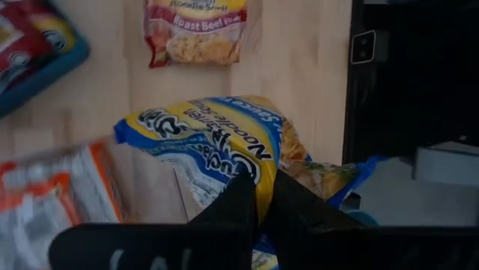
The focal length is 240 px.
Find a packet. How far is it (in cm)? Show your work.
Pixel: (193, 28)
Endpoints: (144, 34), (242, 34)
Size in the image = 242 − 144 = 98 px
Physical size ≈ 11.9 cm
Depth = focal length × physical size / size in the image = 240 × 11.9 / 98 = 29.1 cm
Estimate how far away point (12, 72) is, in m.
0.232
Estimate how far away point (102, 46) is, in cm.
30.1
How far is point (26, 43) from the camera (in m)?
0.235
